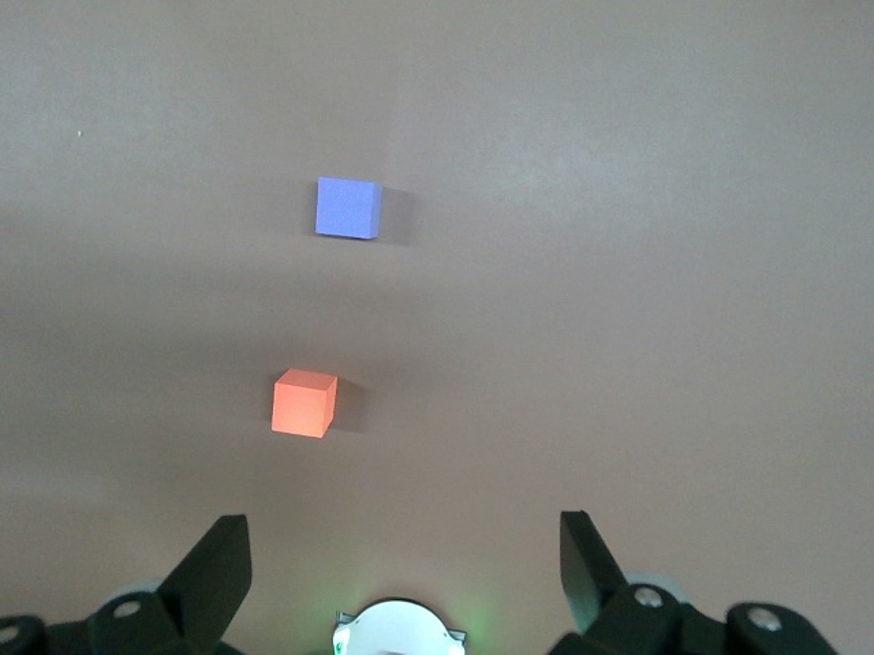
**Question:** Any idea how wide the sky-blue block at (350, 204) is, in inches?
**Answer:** 2.6 in

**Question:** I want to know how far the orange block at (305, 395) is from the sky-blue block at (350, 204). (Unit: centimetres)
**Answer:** 22.8 cm

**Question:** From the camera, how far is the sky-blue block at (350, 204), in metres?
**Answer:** 0.563 m

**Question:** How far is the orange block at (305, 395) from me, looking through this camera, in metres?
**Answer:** 0.622 m

